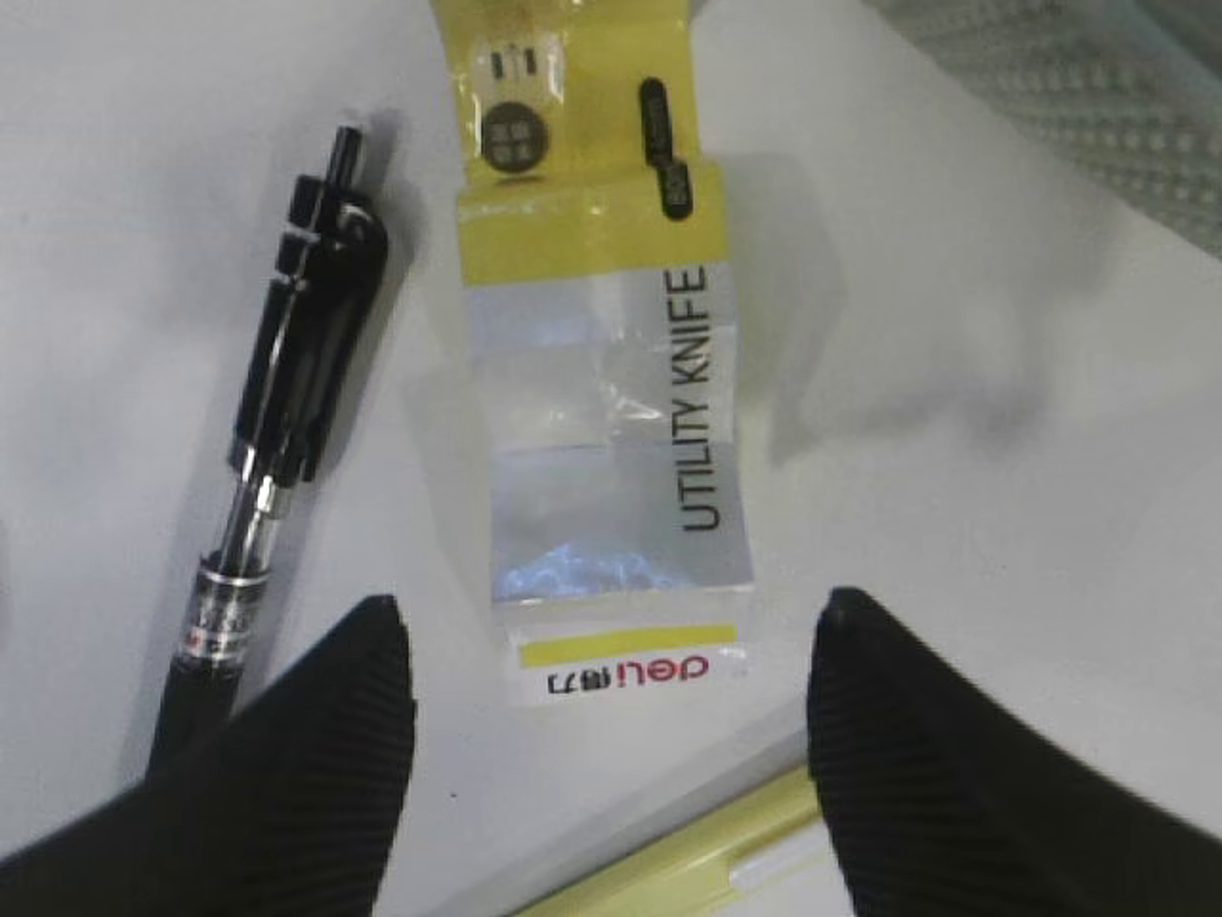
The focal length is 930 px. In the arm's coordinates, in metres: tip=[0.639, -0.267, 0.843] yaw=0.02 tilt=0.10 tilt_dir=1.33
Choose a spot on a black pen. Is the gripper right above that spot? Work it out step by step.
Black pen: at (333, 249)
Spot straight below the gripper: (600, 547)
Error right in the image ≈ -0.040 m
Error up in the image ≈ 0.041 m
Image right, in the arm's axes = (cos(yaw), sin(yaw)) = (cos(0.02), sin(0.02)) = (1.000, 0.020)
Image up, in the arm's axes = (-sin(yaw), cos(yaw)) = (-0.020, 1.000)
Move = error right × image right + error up × image up = -0.040 × (1.000, 0.020) + 0.041 × (-0.020, 1.000) = (-0.041, 0.040) m
Goal = tip + move = (0.639, -0.267) + (-0.041, 0.040) = (0.598, -0.227) m
Length of the move = √((-0.041)² + 0.040²) = 0.057 m
Lined up (within 0.02 m)? 0.057 ≥ 0.02, so no
